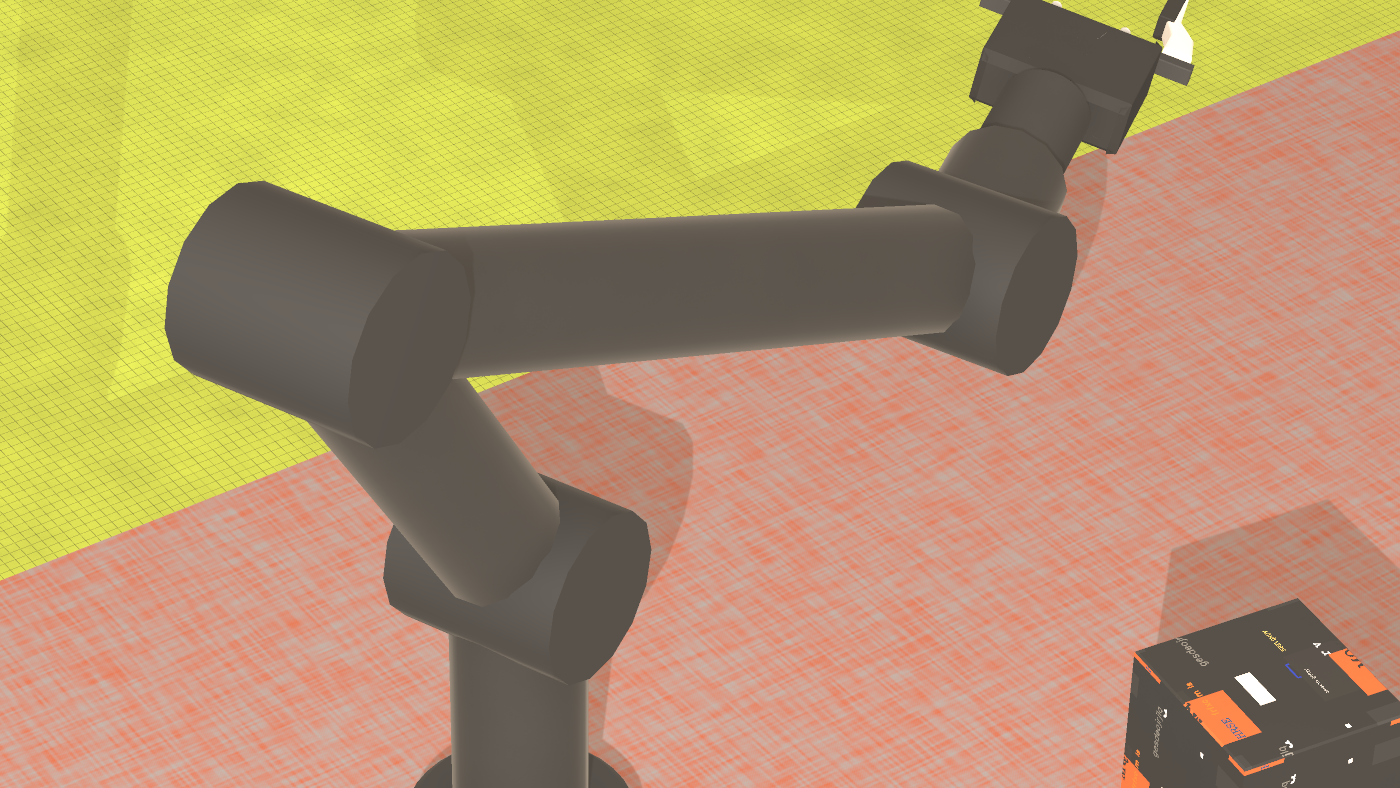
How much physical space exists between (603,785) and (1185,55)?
1.504 ft

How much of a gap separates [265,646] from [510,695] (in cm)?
23.7

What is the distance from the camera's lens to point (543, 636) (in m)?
1.614

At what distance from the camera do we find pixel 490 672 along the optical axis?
165.6 cm

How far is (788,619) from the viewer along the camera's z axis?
6.191 ft

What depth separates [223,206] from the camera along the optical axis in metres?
1.451

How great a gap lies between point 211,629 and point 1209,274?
554 millimetres

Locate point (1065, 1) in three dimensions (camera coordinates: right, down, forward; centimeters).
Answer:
(34.6, -37.2, 399.3)

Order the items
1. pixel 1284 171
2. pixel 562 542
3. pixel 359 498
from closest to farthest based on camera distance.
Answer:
pixel 562 542 < pixel 359 498 < pixel 1284 171

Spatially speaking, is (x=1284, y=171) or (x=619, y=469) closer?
(x=619, y=469)

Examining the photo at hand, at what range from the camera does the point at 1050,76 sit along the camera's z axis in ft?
6.193

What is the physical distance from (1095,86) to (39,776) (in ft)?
1.835

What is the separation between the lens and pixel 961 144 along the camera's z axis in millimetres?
1847

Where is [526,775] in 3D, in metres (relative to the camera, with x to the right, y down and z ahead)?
(-0.069, 0.153, 1.686)

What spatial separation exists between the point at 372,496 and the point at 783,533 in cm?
42.3

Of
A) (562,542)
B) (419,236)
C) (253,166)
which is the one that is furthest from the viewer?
(253,166)

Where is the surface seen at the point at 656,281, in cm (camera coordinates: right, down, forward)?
(-1.6, -4.2, 158.1)

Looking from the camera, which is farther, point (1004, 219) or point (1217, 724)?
point (1004, 219)

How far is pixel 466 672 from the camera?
1665 mm

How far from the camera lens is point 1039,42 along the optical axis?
1915 millimetres

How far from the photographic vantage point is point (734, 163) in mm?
3757

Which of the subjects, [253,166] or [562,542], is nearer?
[562,542]

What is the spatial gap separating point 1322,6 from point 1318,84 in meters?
1.764
